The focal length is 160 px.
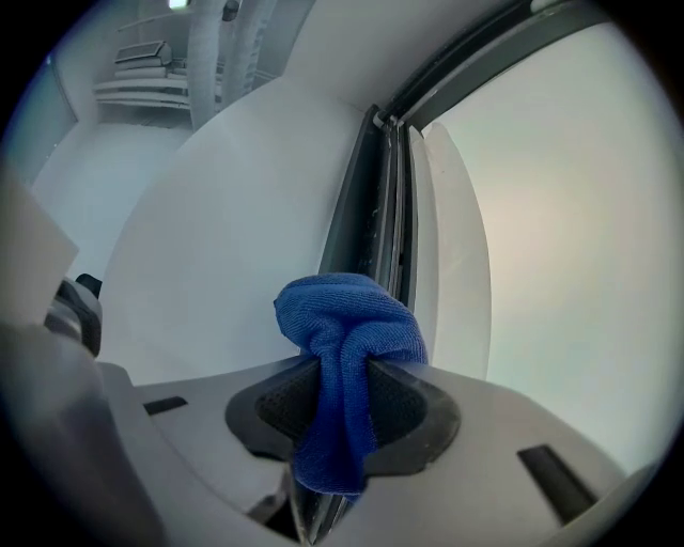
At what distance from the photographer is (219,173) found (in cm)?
15.7

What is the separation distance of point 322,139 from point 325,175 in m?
0.094

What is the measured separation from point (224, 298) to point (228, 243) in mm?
61

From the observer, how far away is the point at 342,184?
24.3 centimetres

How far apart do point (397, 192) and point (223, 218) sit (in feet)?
0.684

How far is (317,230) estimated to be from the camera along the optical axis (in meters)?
0.211

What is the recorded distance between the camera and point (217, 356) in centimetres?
13.1

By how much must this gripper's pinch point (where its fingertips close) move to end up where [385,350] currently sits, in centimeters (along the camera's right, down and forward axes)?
(3.3, -0.3, -1.2)

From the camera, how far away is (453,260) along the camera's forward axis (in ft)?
0.536

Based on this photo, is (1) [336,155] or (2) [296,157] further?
(1) [336,155]

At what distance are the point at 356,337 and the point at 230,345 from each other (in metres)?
0.139

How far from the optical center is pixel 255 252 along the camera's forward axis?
0.557 feet

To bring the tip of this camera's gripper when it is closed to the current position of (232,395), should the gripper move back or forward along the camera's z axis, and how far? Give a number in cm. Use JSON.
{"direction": "back", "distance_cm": 6.4}

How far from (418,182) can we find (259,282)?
251mm

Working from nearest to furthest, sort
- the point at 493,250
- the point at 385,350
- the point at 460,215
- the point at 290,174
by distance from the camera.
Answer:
1. the point at 385,350
2. the point at 493,250
3. the point at 460,215
4. the point at 290,174

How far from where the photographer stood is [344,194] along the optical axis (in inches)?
8.25

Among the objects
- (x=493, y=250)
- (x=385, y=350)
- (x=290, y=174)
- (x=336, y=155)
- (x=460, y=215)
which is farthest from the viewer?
(x=336, y=155)

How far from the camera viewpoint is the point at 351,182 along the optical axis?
0.682 feet

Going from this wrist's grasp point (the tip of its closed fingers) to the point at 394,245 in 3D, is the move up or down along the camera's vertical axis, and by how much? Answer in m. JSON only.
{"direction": "up", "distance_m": 0.081}

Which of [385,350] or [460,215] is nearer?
[385,350]

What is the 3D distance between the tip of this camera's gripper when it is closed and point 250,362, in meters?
0.110

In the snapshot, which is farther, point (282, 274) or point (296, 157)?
point (296, 157)

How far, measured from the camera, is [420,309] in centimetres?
15.3

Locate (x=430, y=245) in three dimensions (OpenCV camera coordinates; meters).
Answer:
(0.104, -0.033, 0.180)

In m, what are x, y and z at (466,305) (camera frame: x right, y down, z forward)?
(0.122, 0.032, 0.136)

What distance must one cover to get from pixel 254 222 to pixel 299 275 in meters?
0.084

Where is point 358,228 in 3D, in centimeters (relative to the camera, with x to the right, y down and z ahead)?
(1.8, -5.4, 19.0)
